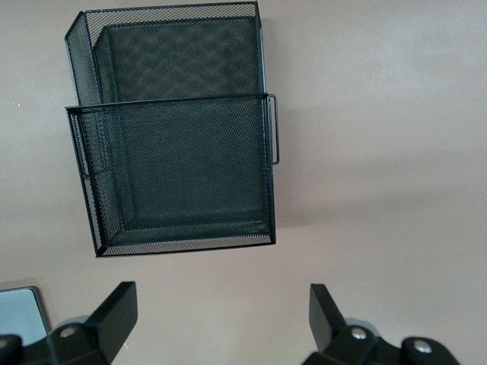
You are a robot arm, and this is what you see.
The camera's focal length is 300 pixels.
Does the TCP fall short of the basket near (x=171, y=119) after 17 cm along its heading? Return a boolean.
true
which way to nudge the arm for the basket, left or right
left
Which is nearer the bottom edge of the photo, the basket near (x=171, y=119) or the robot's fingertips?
the robot's fingertips
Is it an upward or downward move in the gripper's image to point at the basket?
up
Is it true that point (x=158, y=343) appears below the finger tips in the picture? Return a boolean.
true
